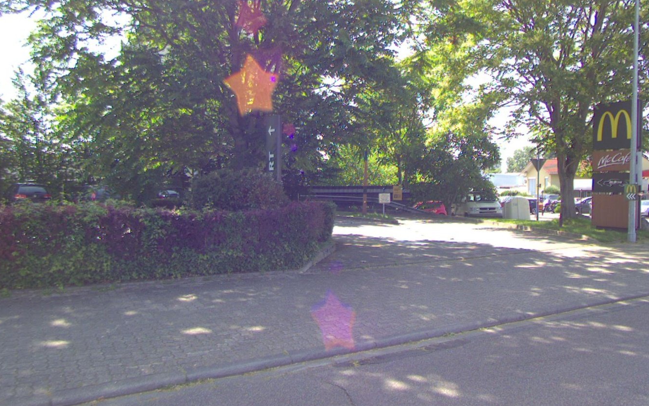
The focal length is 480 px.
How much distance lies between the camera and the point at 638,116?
57.3ft

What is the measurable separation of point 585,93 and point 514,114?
3.08 m

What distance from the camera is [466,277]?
8.50 m

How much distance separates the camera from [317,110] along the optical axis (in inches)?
398

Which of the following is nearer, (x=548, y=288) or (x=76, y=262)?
(x=76, y=262)

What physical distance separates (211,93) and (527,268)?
761cm

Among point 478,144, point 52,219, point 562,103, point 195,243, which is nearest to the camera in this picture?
point 52,219

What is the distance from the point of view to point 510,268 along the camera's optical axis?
9.42 metres

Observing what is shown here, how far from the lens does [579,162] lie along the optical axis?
19026 mm

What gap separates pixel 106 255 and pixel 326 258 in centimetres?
419

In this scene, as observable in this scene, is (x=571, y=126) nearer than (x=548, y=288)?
No

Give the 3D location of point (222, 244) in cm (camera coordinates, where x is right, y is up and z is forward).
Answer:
(-166, -64, 776)

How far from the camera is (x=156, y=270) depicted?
23.5 feet

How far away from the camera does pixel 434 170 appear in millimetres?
26037

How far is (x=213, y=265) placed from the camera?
7.72 metres

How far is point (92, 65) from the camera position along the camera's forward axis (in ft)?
33.8

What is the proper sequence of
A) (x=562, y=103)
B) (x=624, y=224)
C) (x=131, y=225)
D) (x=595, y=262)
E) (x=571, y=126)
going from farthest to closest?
(x=562, y=103) → (x=571, y=126) → (x=624, y=224) → (x=595, y=262) → (x=131, y=225)

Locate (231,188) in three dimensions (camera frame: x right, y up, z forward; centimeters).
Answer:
(-167, 25, 850)

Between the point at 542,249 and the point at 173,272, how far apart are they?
916cm

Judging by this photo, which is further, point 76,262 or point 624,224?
point 624,224

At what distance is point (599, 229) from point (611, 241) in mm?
1715

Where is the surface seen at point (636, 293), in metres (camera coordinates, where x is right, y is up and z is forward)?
(5.07, -1.42, 7.96)

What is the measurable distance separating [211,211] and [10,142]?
23562 mm
